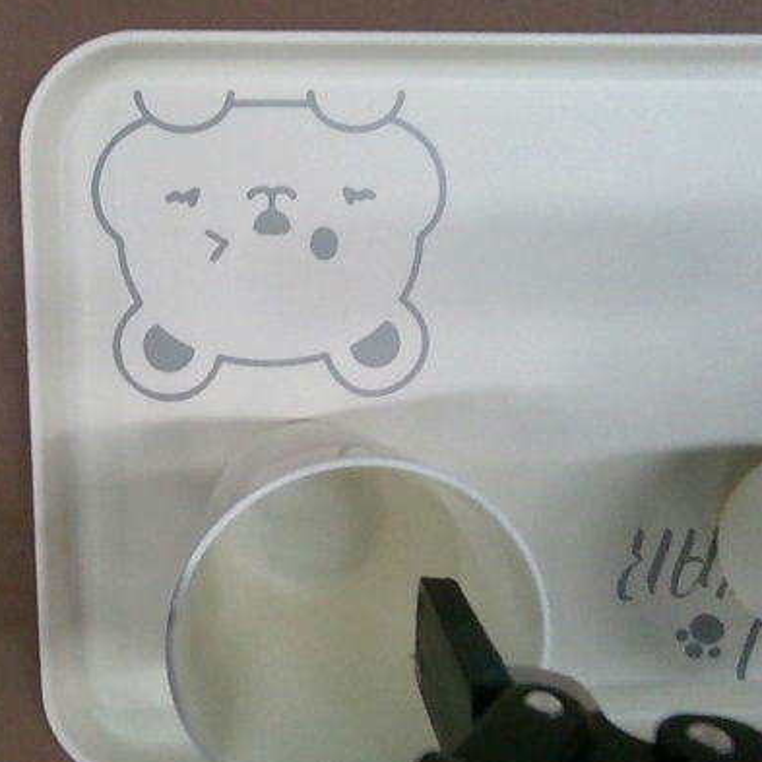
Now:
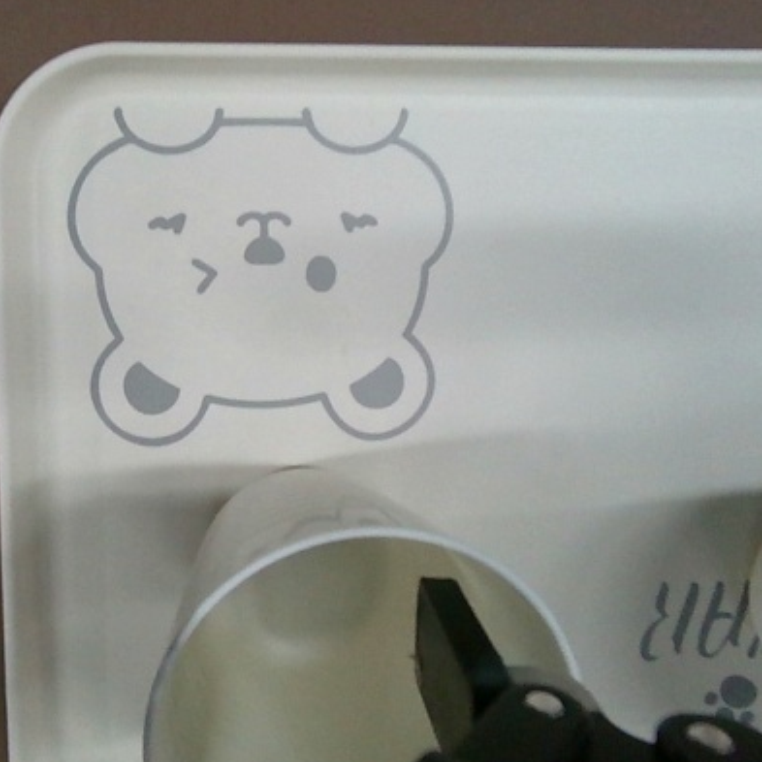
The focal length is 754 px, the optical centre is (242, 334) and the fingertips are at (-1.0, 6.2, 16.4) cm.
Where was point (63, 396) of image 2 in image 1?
[88, 355]
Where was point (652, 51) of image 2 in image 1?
[636, 36]
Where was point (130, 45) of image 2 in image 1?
[149, 33]
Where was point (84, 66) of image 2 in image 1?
[107, 53]
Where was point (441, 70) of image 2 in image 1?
[436, 55]
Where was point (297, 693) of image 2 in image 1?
[301, 623]
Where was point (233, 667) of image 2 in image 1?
[244, 600]
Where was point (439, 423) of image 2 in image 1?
[432, 381]
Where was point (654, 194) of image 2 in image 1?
[638, 171]
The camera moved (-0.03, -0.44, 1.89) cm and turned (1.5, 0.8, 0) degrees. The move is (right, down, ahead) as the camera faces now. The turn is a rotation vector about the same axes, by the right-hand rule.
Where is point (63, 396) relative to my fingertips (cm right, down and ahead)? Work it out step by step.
Match in image 1: (88, 355)
Lens distortion: small
Corrected for the turn = (88, 355) rotated by (-1.5, -0.8, 0) degrees = (77, 375)
Disparity in y = 375 − 396 = -21 px
Pixels from centre = 375 − 334 = 41 px
Depth = (focal length × move down − pixels from centre × move ahead) / disparity = (754 × (-0.44) − 41 × 1.89) / (-21) = (-331.76 − 77.49) / (-21) = -409.25 / (-21) = 19.5 cm
Right of the camera = (x − centre x) × depth / focal length = (63 − 242) × 19.5 / 754 = -4.6 cm
Down from the camera = (y − centre y) × depth / focal length = (396 − 334) × 19.5 / 754 = 1.6 cm
From the fingertips = (right, down, depth) − fingertips = (-4.6, 1.6, 19.5) − (-1.0, 6.2, 16.4) = (-3.6, -4.6, 3.1) cm
Between the fingers? no
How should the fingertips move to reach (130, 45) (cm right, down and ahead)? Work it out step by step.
Match in image 1: (149, 33)
Lens distortion: small
Corrected for the turn = (149, 33) rotated by (-1.5, -0.8, 0) degrees = (139, 55)
Disparity in y = 55 − 45 = 10 px
Pixels from centre = 55 − 334 = -279 px
Depth = (focal length × move down − pixels from centre × move ahead) / disparity = (754 × (-0.44) − (-279) × 1.89) / 10 = (-331.76 − (-527.31)) / 10 = 195.55 / 10 = 19.6 cm
Right of the camera = (x − centre x) × depth / focal length = (130 − 242) × 19.6 / 754 = -2.9 cm
Down from the camera = (y − centre y) × depth / focal length = (45 − 334) × 19.6 / 754 = -7.5 cm
From the fingertips = (right, down, depth) − fingertips = (-2.9, -7.5, 19.6) − (-1.0, 6.2, 16.4) = (-1.9, -13.7, 3.2) cm
Between the fingers? no
